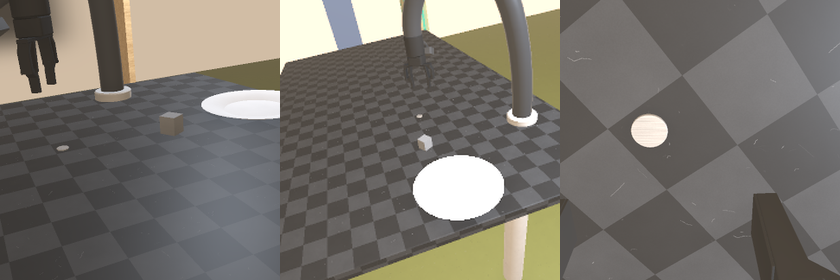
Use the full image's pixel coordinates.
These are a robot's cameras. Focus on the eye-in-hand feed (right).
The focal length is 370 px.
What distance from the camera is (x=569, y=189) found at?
0.226 meters

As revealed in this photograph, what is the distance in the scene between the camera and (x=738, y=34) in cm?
18.4

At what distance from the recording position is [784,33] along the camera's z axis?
18.4cm

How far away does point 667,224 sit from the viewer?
0.241 meters

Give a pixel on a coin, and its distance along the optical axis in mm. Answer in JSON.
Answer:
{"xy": [649, 130], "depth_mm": 206}

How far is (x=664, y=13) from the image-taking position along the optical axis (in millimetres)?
178

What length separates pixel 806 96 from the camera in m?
0.201

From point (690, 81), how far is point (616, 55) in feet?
0.131

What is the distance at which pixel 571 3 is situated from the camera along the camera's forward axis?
0.175m

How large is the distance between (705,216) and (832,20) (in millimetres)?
137

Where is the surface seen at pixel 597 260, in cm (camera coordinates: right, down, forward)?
(-7.0, 8.2, 25.5)

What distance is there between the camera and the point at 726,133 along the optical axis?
21.0 cm

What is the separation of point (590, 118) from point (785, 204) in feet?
0.427

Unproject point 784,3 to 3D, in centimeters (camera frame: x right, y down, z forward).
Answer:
(4.1, -6.6, 17.7)

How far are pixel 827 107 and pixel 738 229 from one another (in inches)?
3.88
